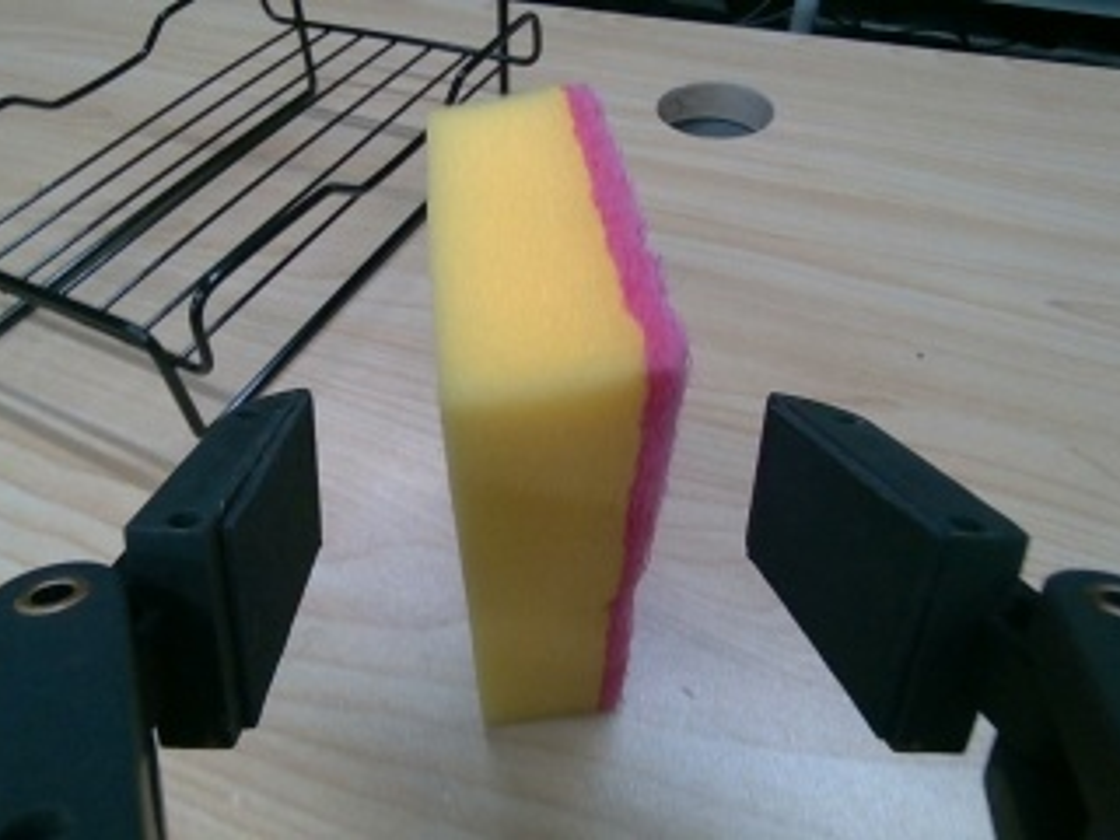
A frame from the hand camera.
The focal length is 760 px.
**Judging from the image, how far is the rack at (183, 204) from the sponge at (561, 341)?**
Around 27.4 centimeters, point to point.

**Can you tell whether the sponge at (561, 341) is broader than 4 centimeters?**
no

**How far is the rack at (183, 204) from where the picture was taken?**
Looks like 31.7 centimeters.

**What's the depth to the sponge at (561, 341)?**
It's roughly 9.1 centimeters from the lens.

